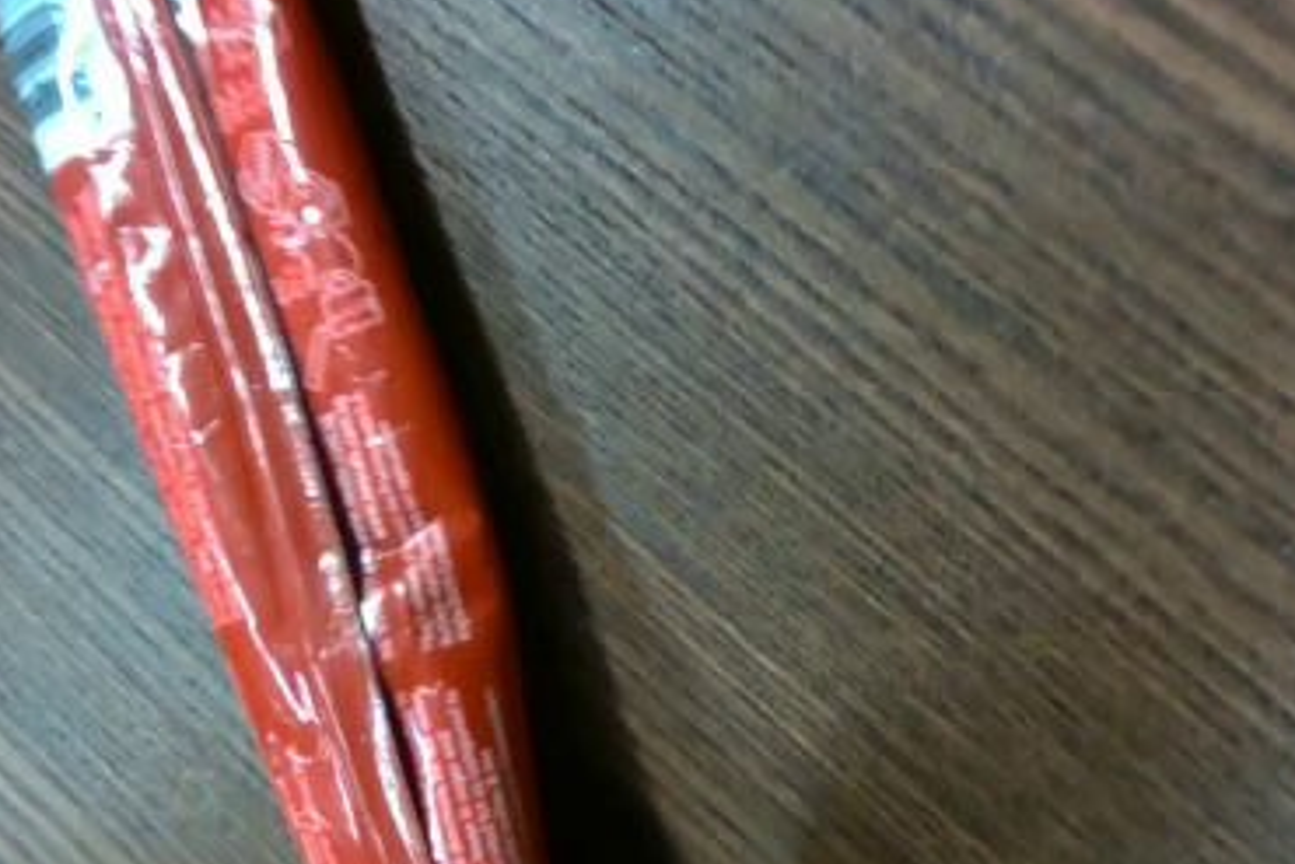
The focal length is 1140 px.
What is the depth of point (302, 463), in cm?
9.1
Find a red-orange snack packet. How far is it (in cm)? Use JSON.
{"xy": [204, 159], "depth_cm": 8.9}
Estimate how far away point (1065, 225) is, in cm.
7.7
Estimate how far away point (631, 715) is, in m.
0.10
